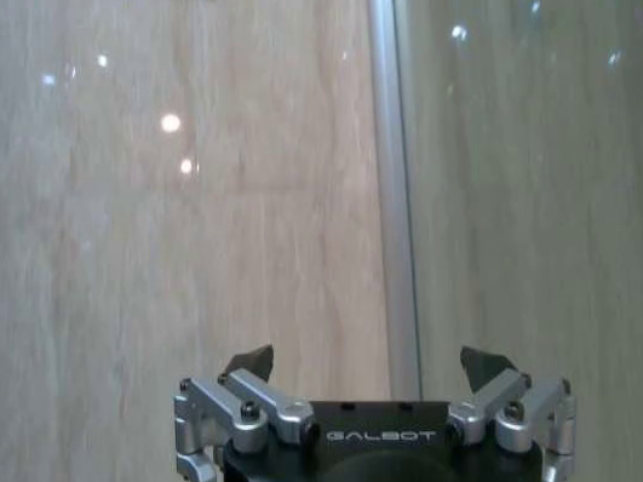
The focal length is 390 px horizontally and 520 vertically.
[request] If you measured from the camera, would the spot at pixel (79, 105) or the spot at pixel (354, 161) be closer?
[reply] spot at pixel (79, 105)
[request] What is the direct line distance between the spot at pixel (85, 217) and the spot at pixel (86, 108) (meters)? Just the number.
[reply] 0.099
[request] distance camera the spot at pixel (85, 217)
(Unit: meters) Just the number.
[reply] 0.475
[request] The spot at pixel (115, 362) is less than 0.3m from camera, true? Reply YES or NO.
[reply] NO
